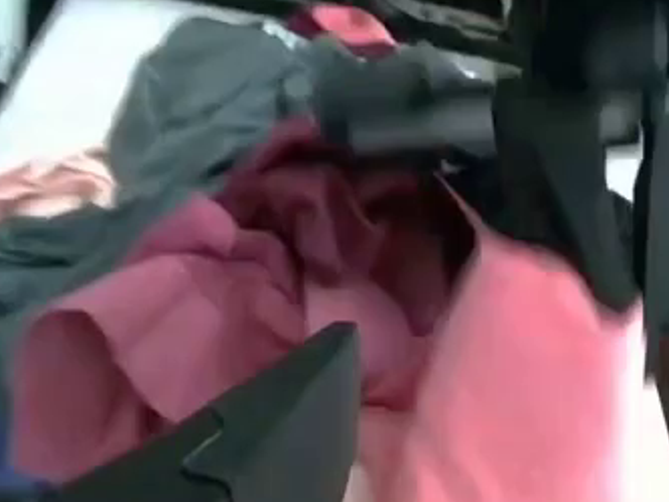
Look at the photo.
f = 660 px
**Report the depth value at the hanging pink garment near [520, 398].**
Its depth is about 7.4 in.

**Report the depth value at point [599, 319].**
Its depth is about 6.9 in.

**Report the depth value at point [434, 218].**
Its depth is about 12.6 in.

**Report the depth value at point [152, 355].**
Its depth is about 10.4 in.

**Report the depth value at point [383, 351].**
Its depth is about 11.0 in.

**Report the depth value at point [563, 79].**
Its depth is about 7.5 in.

